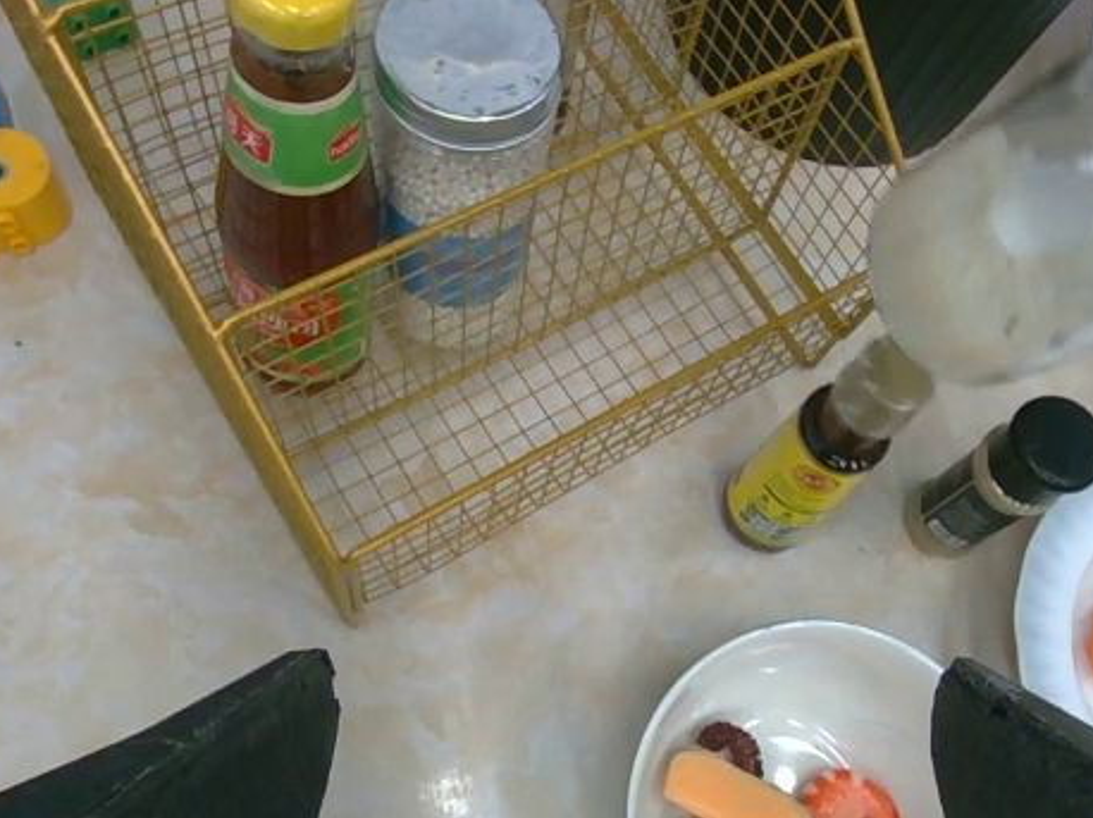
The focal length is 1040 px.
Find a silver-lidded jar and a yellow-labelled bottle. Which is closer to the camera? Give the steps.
Silver-lidded jar: pixel (468, 56), depth ≈ 30.6 cm
Yellow-labelled bottle: pixel (798, 478), depth ≈ 40.4 cm
Depths: 30.6 < 40.4
Answer: silver-lidded jar
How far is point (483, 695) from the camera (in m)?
0.440
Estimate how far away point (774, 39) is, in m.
0.485
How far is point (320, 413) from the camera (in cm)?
45.6
